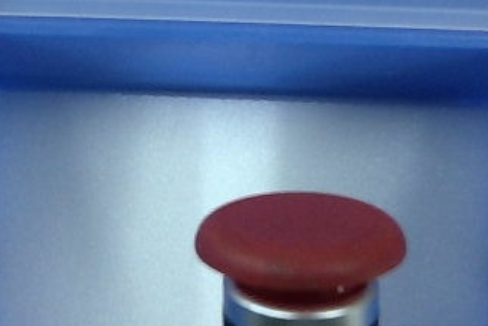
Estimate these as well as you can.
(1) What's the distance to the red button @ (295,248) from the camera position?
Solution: I'd say 0.136 m.
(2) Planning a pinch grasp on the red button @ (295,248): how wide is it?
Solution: I'd estimate 0.042 m.
